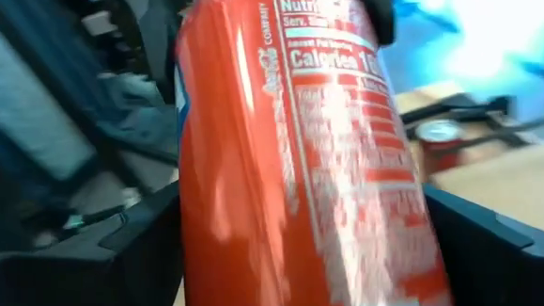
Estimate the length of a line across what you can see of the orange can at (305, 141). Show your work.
Real span ≈ 5.8 cm
Edges: (181, 145), (405, 139)
Apparent span = √((405 - 181)² + (145 - 139)²) = 224 px
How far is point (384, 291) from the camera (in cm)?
6.0
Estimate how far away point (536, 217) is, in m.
0.283
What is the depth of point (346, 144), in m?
0.069
